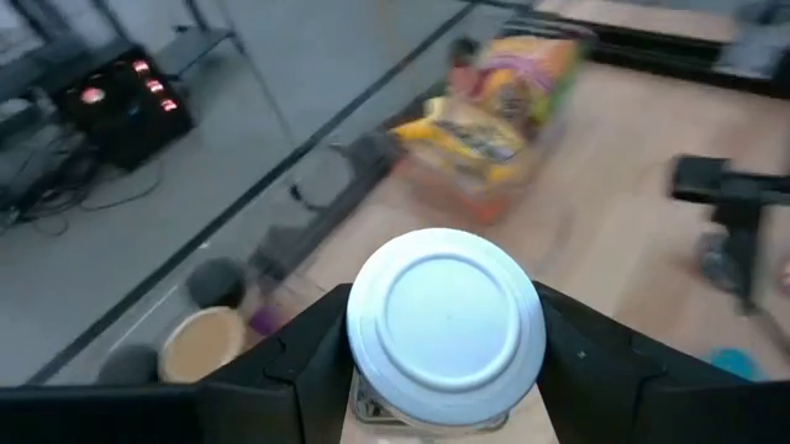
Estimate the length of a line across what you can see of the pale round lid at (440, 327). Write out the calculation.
True size ≈ 4.4 cm
Endpoints: (347, 322), (546, 333)
Size in the image = sqrt((546 - 347)^2 + (333 - 322)^2) = 199 px
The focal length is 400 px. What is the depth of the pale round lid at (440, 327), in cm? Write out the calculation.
Distance = focal length * true size / size in the image = 400 * 4.4 / 199 = 8.8 cm
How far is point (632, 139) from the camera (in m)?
0.487
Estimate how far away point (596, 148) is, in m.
0.488
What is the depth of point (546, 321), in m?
0.087
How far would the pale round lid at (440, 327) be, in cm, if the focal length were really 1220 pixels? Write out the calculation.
Distance = focal length * true size / size in the image = 1220 * 4.4 / 199 = 27.0 cm
